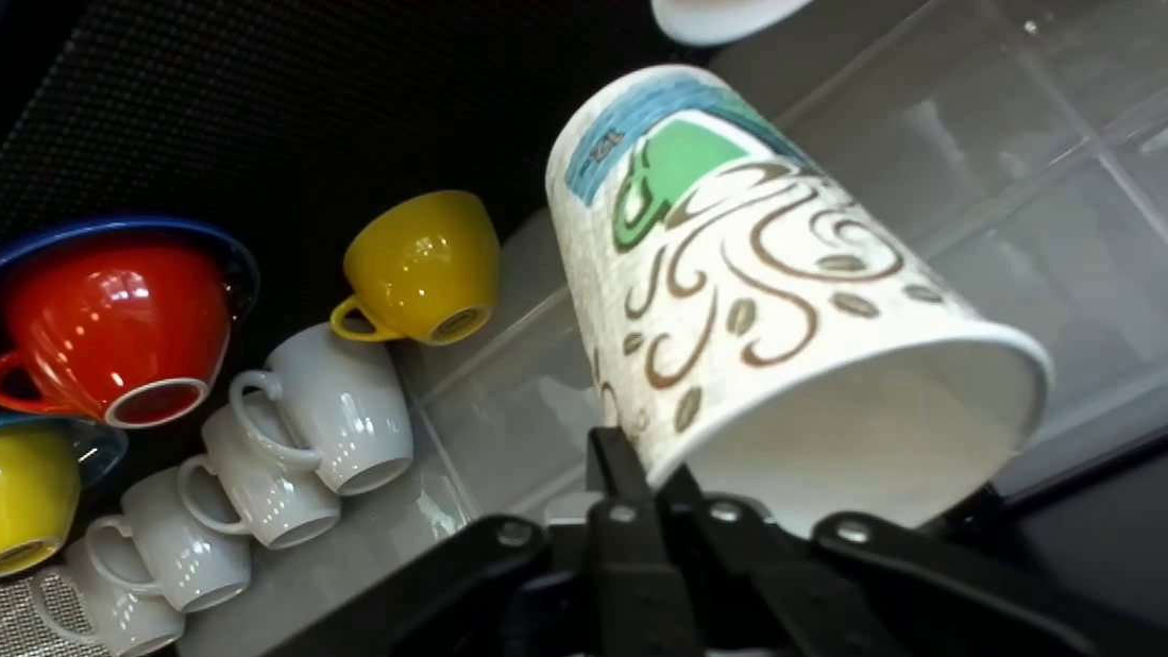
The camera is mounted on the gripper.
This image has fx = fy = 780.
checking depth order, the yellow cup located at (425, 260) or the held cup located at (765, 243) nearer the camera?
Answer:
It's the held cup.
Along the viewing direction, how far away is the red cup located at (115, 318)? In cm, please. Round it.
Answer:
The red cup located at (115, 318) sits about 32 cm away.
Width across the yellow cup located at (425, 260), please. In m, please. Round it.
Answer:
Roughly 0.09 m.
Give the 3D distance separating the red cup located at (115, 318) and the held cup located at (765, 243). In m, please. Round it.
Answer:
~0.27 m
